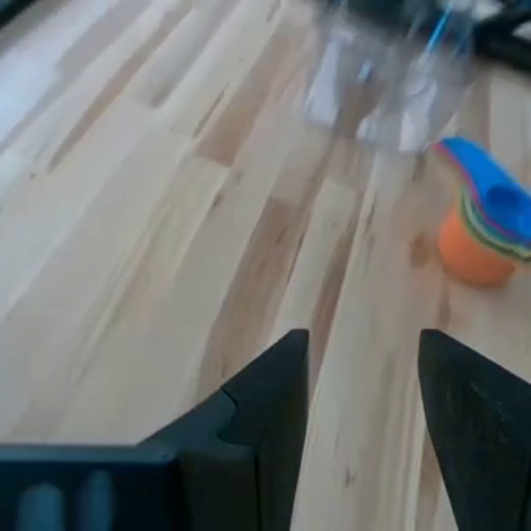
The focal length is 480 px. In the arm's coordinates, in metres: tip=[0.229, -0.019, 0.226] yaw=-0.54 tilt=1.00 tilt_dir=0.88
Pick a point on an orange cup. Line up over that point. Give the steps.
Orange cup: pixel (474, 263)
Spot straight below the gripper: (256, 521)
Offset right in the picture ≈ 0.171 m
Offset up in the picture ≈ 0.207 m
Picture right, in the arm's axes = (cos(yaw), sin(yaw)) = (cos(-0.54), sin(-0.54)) = (0.858, -0.514)
Picture up, in the arm's axes = (-sin(yaw), cos(yaw)) = (0.514, 0.858)
Move = offset right × picture right + offset up × picture up = 0.171 × (0.858, -0.514) + 0.207 × (0.514, 0.858) = (0.253, 0.090) m
Target = tip + move = (0.229, -0.019) + (0.253, 0.090) = (0.482, 0.071) m
Length of the move = √(0.253² + 0.090²) = 0.269 m
Already lined up (within 0.02 m)? 0.269 ≥ 0.02, so no
